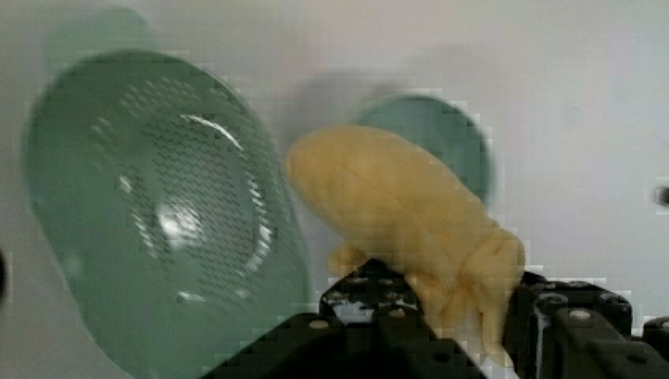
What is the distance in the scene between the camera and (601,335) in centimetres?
10.4

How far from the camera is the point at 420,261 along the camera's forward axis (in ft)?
0.465

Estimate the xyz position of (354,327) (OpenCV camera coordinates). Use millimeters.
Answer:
(3, 33, 113)

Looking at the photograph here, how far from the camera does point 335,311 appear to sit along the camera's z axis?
11.9 centimetres

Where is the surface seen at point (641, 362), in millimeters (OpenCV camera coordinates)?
(53, 31, 86)

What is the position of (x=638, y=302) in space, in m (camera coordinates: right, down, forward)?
(0.247, 0.097, 0.404)

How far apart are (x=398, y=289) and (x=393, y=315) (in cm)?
1.8

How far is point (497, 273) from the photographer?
13.6cm

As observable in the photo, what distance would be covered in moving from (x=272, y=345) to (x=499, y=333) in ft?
0.236

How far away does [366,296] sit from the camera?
12.4 centimetres

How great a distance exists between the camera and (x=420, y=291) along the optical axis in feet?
0.451

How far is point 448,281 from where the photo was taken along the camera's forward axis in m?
0.139

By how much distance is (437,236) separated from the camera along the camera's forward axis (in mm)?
142

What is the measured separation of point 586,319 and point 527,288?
2.3 cm

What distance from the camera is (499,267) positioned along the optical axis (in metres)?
0.137
